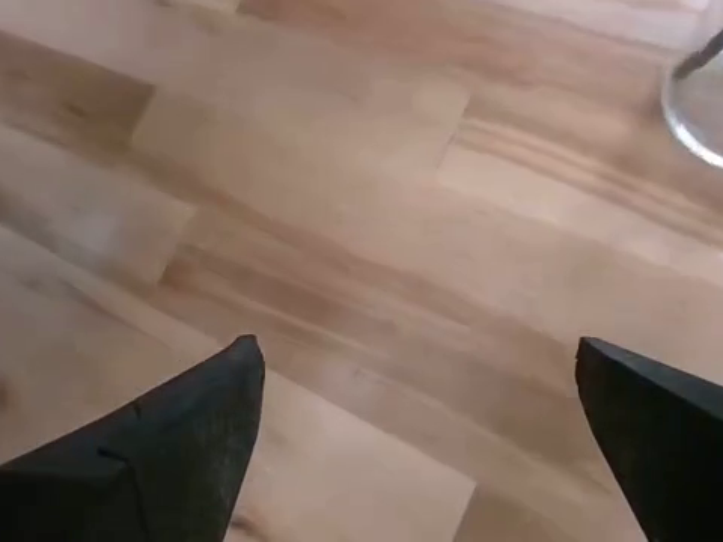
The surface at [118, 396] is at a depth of 7.8 inches.
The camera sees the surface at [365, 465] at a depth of 6.6 inches.
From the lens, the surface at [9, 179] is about 9.6 inches away.
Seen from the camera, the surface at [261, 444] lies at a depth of 7.0 inches.
